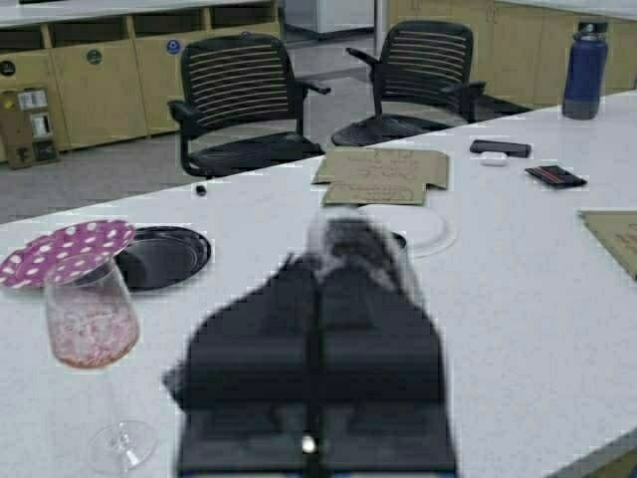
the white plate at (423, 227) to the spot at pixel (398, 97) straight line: 144cm
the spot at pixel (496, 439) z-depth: 64cm
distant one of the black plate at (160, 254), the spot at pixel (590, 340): the black plate at (160, 254)
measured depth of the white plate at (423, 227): 106cm
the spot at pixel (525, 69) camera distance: 415cm
